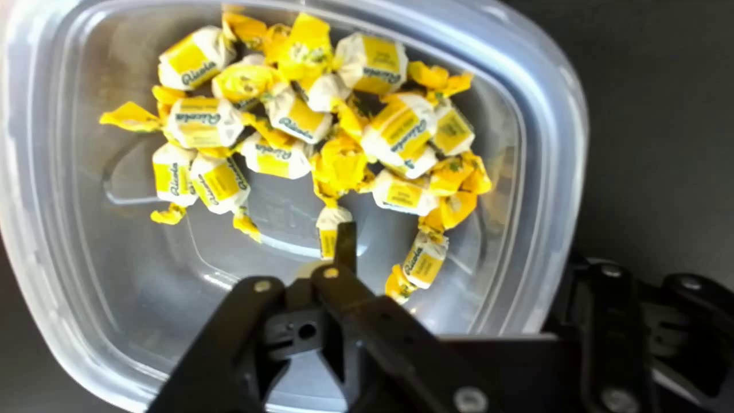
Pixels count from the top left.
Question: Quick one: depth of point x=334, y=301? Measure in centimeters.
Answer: Maybe 10.6 cm.

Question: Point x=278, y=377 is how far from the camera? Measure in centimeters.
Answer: That's 11.5 cm.

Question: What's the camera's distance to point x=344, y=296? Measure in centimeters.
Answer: Somewhere near 10.8 cm.

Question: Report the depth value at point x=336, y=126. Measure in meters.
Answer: Depth: 0.154 m.

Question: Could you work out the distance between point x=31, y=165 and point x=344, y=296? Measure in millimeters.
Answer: 105 mm or so.

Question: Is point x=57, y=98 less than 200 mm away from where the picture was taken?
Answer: yep

